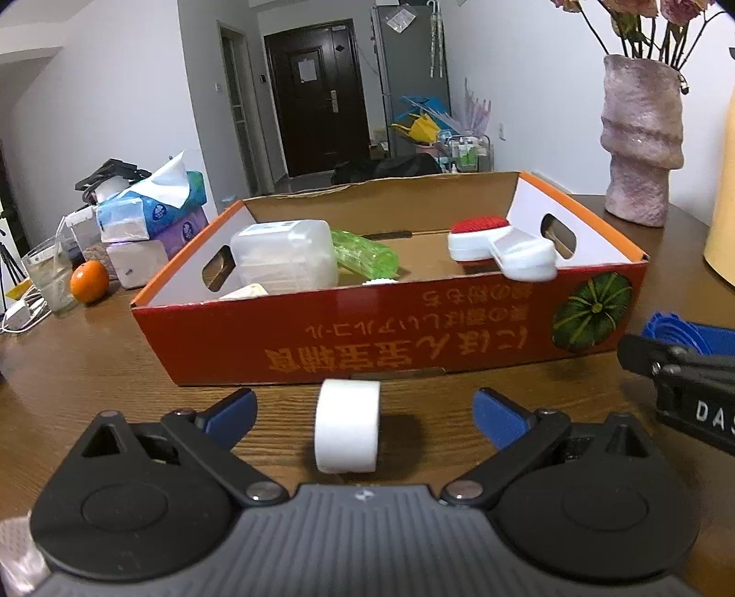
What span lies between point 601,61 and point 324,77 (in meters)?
4.038

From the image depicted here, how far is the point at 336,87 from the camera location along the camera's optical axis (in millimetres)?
3791

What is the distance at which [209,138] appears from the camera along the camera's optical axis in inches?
93.21

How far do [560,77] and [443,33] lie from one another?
1892mm

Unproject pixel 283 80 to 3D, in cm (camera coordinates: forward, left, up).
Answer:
(369.5, 108.6, 294.9)

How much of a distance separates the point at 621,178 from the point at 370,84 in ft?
14.285

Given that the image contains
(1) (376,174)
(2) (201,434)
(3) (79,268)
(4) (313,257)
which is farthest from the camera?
(1) (376,174)

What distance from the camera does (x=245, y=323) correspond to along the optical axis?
181 millimetres

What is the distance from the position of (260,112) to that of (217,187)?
157.2cm

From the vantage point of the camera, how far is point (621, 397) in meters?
0.162

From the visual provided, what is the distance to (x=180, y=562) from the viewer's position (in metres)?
0.036

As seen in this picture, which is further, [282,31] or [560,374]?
[282,31]

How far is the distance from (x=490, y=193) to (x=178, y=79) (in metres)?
2.703

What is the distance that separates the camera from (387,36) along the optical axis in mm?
2142

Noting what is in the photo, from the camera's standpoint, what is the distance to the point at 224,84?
2.563 metres

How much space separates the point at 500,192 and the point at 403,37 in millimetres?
2718

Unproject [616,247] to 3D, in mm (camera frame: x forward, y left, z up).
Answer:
(184, -169, 39)

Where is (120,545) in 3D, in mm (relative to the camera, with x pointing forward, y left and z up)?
(34, 40, -39)

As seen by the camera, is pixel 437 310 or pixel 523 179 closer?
pixel 437 310

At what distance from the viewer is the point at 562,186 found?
1.039 metres

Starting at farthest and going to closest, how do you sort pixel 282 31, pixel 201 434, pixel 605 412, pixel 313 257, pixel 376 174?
pixel 282 31
pixel 376 174
pixel 313 257
pixel 605 412
pixel 201 434

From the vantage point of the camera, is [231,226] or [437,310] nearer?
[437,310]

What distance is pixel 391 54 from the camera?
7.326 ft
